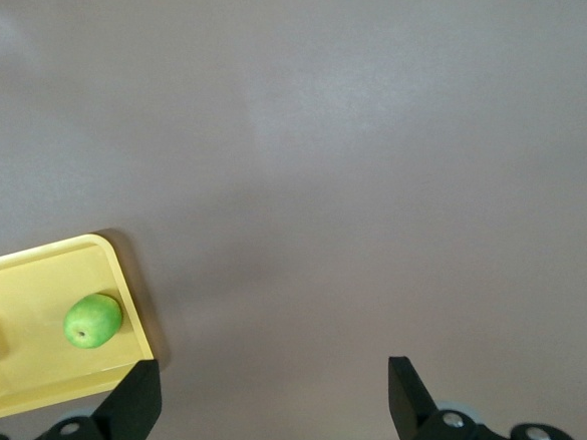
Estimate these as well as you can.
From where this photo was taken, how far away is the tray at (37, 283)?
25.3in.
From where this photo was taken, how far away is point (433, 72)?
22.9in.
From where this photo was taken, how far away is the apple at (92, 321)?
23.0in.
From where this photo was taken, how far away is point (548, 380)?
27.0in.
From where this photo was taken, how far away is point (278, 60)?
22.8in.
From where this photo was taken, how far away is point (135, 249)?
25.0in.
